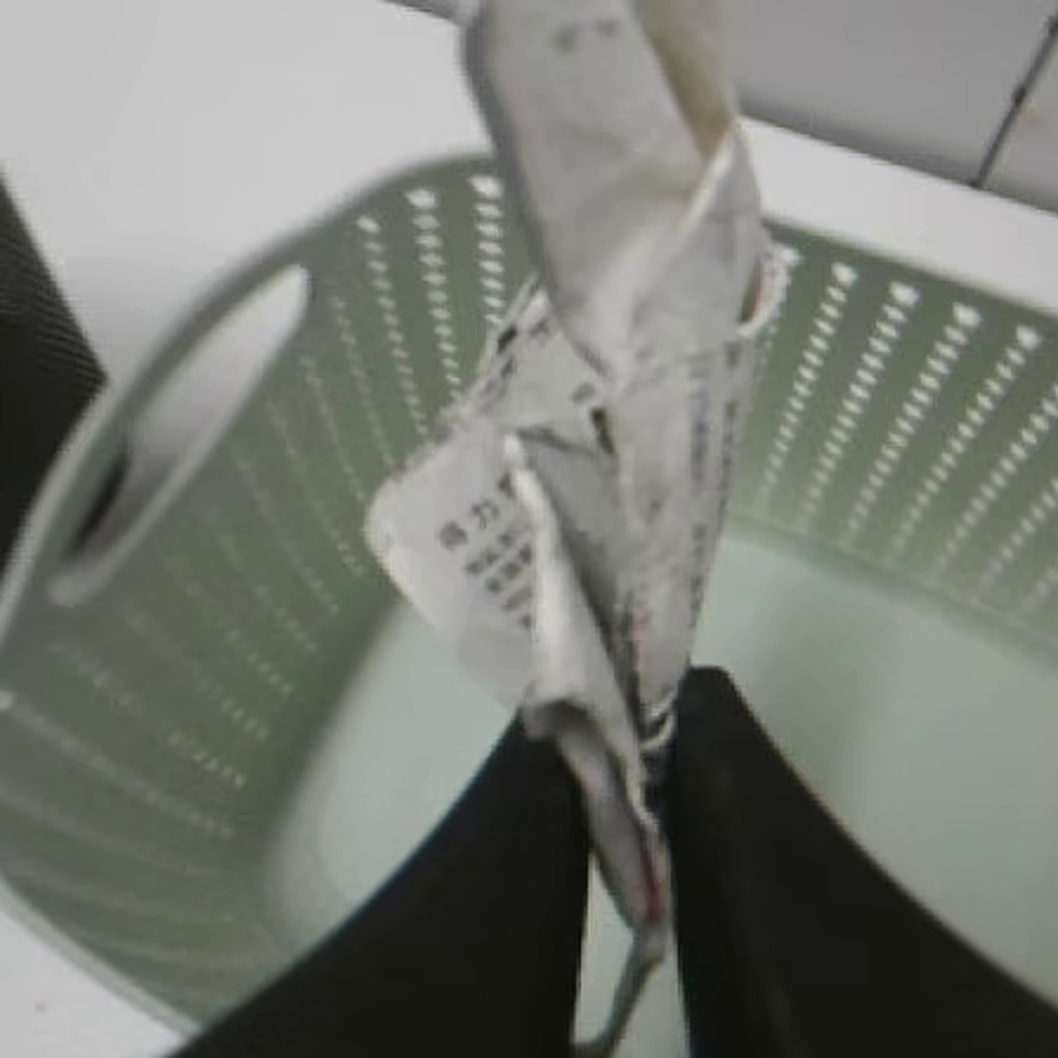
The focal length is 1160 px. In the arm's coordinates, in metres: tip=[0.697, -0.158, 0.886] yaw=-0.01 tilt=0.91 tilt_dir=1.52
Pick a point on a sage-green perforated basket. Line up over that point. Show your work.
Sage-green perforated basket: pixel (1052, 603)
Going straight down, the gripper lands at: (601, 932)
Error right in the image ≈ 0.097 m
Error up in the image ≈ 0.065 m
Image right, in the arm's axes = (cos(yaw), sin(yaw)) = (cos(-0.01), sin(-0.01)) = (1.000, -0.010)
Image up, in the arm's axes = (-sin(yaw), cos(yaw)) = (0.010, 1.000)
Move = error right × image right + error up × image up = 0.097 × (1.000, -0.010) + 0.065 × (0.010, 1.000) = (0.098, 0.064) m
Goal = tip + move = (0.697, -0.158) + (0.098, 0.064) = (0.795, -0.094) m
Length of the move = √(0.098² + 0.064²) = 0.117 m
Lined up before moving (within 0.02 m)? 0.117 ≥ 0.02, so no
